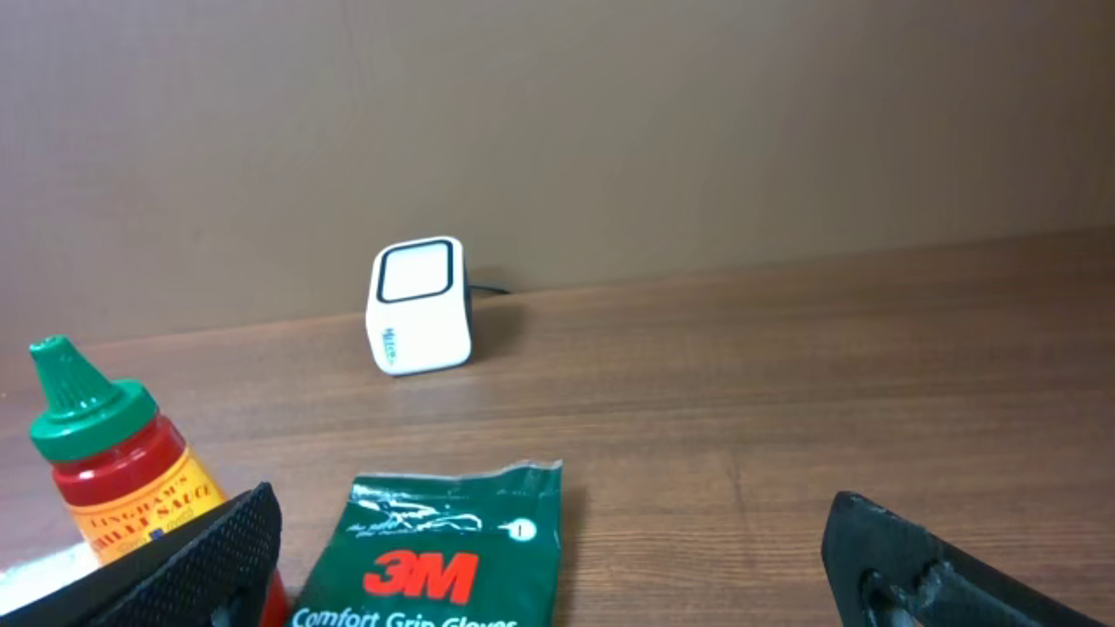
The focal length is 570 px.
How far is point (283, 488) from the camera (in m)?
0.40
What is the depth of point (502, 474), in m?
0.35
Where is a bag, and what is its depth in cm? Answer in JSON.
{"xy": [439, 558], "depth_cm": 30.2}
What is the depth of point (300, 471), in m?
0.42
